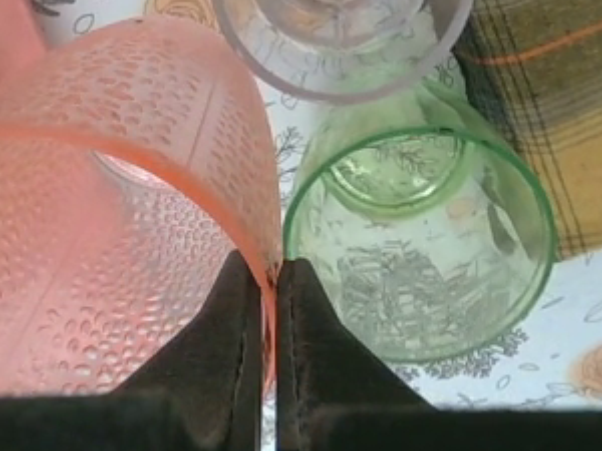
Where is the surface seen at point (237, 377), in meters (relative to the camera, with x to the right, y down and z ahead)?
(-0.007, 0.017, 0.089)

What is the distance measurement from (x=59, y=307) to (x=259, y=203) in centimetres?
5.8

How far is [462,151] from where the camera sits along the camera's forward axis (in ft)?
0.917

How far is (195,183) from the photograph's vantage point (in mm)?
122

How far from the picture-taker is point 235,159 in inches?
5.76

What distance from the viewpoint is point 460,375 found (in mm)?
331

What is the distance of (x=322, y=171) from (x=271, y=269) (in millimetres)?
76

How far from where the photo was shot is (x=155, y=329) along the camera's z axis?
0.175 m

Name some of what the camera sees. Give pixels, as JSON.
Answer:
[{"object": "green glass", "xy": [422, 233]}, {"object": "pink dotted glass", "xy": [41, 243]}]

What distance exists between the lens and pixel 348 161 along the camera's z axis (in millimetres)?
285

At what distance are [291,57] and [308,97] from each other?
1.2 cm

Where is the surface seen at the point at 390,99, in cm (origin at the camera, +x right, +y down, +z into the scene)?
(2.5, -3.5, 21.7)

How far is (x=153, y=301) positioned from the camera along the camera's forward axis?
183 mm

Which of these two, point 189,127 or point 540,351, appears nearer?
point 189,127

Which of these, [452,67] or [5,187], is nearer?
[5,187]

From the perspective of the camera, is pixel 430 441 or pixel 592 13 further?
pixel 592 13

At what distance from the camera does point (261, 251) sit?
129 millimetres

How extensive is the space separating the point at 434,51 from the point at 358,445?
169 mm
